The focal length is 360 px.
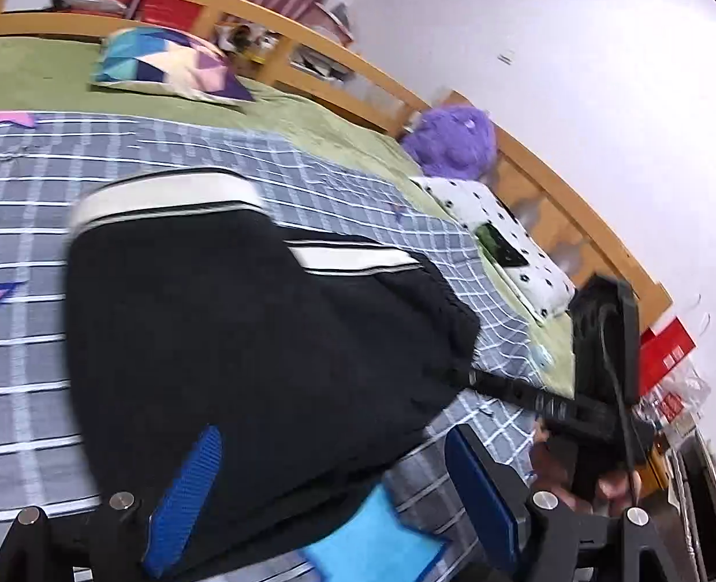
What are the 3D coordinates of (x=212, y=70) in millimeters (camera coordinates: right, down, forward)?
(-299, -492, 619)

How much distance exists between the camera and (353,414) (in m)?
0.230

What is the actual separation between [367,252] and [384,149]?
0.977 m

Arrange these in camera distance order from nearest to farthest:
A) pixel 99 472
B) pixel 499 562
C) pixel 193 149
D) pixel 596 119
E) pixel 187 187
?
pixel 499 562, pixel 99 472, pixel 187 187, pixel 193 149, pixel 596 119

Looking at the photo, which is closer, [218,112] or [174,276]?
[174,276]

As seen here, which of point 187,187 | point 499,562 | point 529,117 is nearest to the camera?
point 499,562

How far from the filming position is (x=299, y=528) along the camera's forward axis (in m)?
0.179

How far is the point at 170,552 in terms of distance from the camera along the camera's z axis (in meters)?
0.056

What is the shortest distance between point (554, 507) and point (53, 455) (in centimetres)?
22.8

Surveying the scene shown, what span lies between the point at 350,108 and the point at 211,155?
972 mm

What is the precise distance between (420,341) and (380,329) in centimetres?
6.3

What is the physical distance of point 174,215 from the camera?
23.7cm

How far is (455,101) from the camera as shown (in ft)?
4.698

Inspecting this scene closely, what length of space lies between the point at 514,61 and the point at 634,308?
1682mm

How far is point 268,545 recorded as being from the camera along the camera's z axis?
0.533 feet

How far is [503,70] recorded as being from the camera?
4.443 ft

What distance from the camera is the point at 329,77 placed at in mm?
1982

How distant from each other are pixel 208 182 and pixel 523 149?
1390mm

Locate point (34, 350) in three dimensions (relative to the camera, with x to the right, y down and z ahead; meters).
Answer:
(-0.207, 0.030, 0.156)

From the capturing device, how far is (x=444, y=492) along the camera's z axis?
282 mm

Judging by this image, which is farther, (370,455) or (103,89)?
(103,89)

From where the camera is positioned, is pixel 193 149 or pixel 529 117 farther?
pixel 529 117

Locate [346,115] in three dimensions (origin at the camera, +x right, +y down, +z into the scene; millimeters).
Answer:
(-37, -716, 1323)
